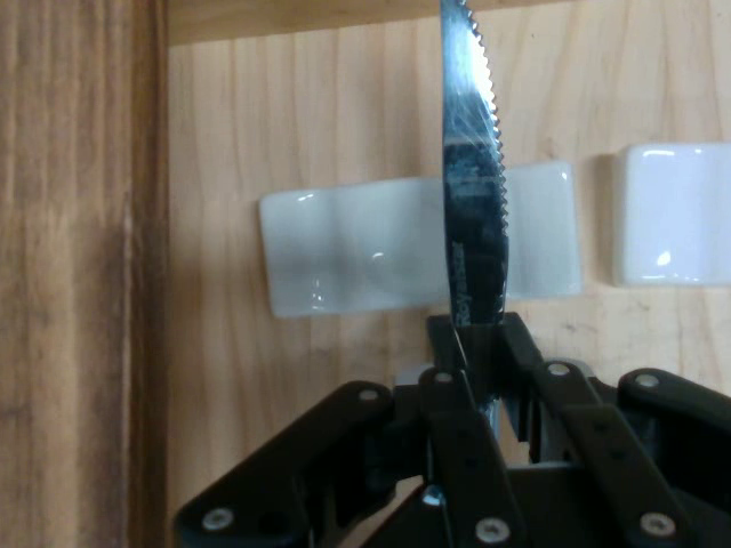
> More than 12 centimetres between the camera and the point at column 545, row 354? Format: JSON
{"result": true}
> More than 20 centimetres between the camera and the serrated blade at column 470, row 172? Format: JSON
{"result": false}
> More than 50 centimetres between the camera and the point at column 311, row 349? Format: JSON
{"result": false}
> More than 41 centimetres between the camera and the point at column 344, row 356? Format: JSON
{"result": false}
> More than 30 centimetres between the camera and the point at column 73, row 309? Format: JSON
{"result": false}
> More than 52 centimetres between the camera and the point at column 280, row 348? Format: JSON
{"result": false}
